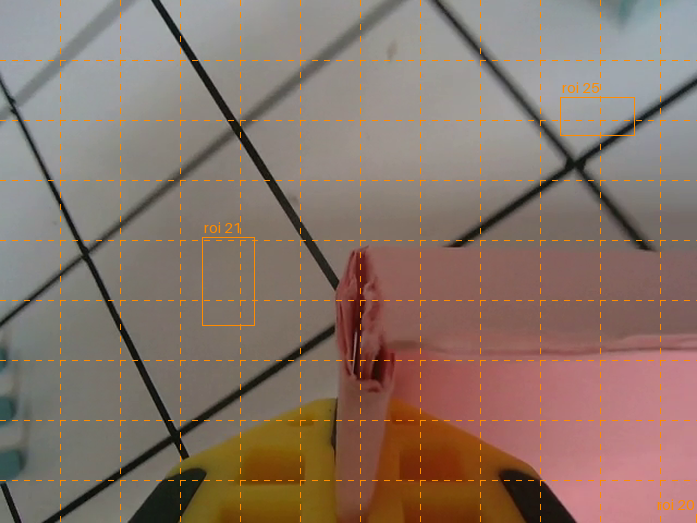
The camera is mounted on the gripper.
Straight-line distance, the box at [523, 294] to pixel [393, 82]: 0.139 meters.
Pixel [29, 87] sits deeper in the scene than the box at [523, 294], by 0.168 meters.
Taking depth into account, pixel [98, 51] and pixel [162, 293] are 0.133 meters apart.
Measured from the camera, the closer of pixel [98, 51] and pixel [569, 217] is pixel [569, 217].
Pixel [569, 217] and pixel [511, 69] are 0.062 meters apart.
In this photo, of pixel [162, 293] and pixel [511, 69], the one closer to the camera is pixel [511, 69].
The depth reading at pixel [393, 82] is 0.178 meters.
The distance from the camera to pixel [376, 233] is 0.175 meters.
